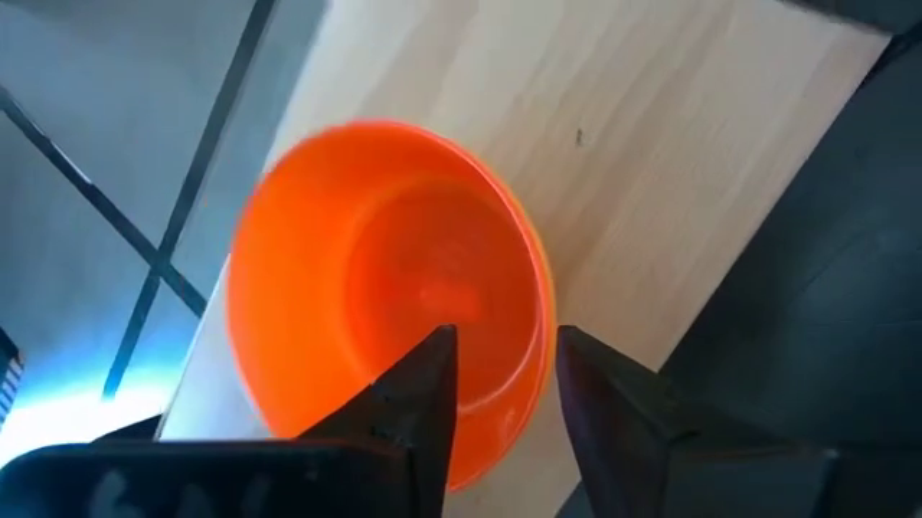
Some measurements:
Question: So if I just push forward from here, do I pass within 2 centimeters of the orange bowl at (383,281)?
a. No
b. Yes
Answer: a

